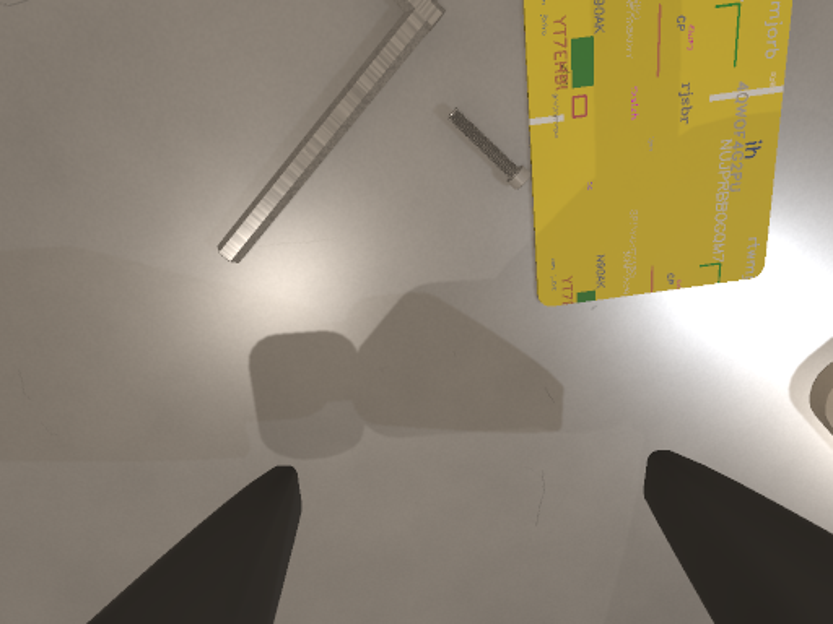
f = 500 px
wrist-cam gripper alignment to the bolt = 0.3 cm to the right; 7.0 cm up
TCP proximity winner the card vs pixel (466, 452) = Pixel (466, 452)
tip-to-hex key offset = 2.9 cm to the left; 7.4 cm up; 1.3 cm forward
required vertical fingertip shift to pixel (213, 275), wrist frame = 4.3 cm up
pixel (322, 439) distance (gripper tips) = 4.0 cm
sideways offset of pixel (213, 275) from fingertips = 5.7 cm to the left
